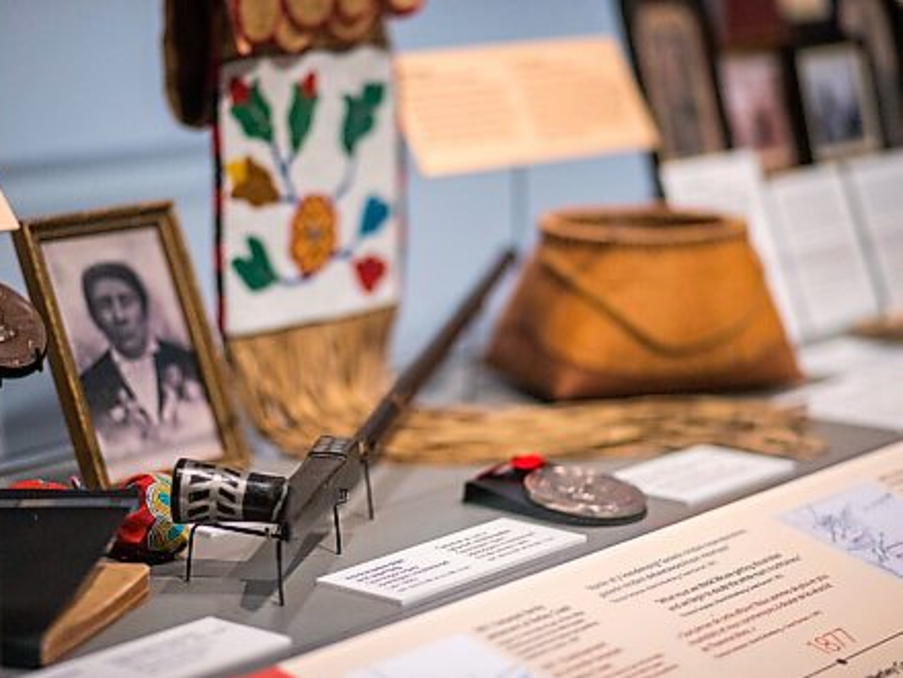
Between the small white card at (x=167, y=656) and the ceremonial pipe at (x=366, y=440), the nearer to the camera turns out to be the small white card.
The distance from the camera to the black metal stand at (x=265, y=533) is 1.5 metres.
